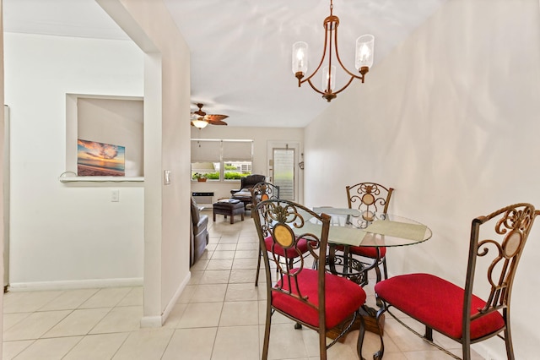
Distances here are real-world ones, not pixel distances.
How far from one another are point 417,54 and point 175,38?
2.13 meters

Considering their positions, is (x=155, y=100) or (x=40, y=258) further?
(x=40, y=258)

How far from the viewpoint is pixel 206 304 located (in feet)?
6.62

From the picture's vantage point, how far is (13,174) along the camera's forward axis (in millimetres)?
2066

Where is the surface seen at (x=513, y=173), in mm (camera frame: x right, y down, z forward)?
(1403, -36, 1299)

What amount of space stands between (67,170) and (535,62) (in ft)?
11.6

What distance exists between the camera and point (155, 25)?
162cm

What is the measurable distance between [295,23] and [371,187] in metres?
1.79

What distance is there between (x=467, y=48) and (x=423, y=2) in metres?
0.49

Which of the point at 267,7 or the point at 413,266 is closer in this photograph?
the point at 267,7

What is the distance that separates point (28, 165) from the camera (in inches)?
82.2

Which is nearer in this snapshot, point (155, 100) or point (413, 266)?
point (155, 100)

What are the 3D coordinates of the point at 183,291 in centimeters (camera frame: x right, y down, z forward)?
(-85, 109, 221)

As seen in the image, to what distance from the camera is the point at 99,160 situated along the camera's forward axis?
228cm

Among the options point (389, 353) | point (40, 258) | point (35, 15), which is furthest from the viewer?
point (40, 258)

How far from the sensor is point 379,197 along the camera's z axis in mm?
2584

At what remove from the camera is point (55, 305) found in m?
1.96

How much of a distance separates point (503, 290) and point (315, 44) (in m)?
2.30

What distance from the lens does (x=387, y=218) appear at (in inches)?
79.5

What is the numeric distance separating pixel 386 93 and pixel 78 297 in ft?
12.0

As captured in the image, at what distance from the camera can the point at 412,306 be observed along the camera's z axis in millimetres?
1209

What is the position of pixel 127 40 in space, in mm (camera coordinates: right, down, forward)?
(-1383, -1350, 2191)

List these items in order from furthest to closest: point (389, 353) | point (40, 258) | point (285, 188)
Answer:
1. point (285, 188)
2. point (40, 258)
3. point (389, 353)
